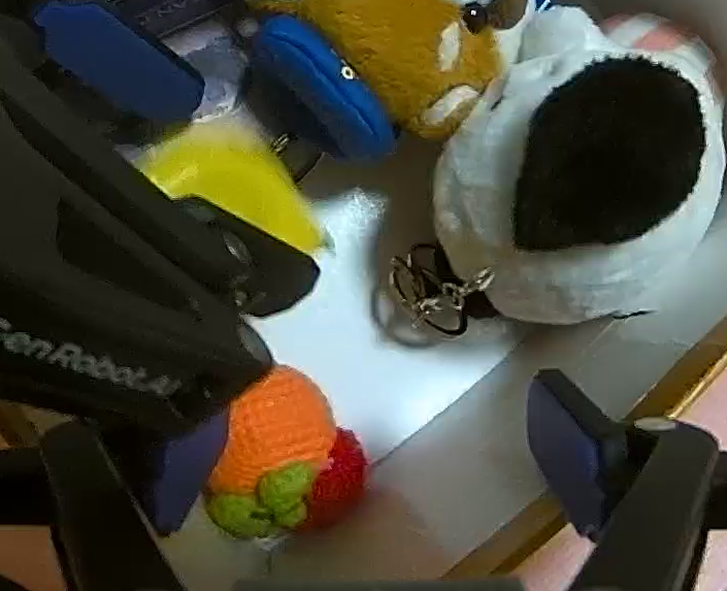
Input: Does the spot at (x=700, y=456) sit beyond the 5 cm mark from the camera?
Output: yes
Input: I need the actual distance from the spot at (x=34, y=135) to the orange crocheted fruit at (x=282, y=425), not the on-screen one. I need it in cm. Leave out the unit.
Output: 12.9
Input: Which is further into the scene, the orange crocheted fruit at (x=282, y=425) or the spot at (x=719, y=334)?
Output: orange crocheted fruit at (x=282, y=425)
Input: Camera-wise, the spot at (x=34, y=135) or the spot at (x=662, y=527), which is closer?
Output: spot at (x=662, y=527)
Input: Where along the depth axis is the spot at (x=456, y=76), counting from the camera? I need it in cm. Leave out the unit.
Output: 19.6
Input: Estimate, in the real 3D scene, the distance from the spot at (x=700, y=456) to the spot at (x=662, y=527). I need it in cm. Leave out the unit.
Output: 2.1
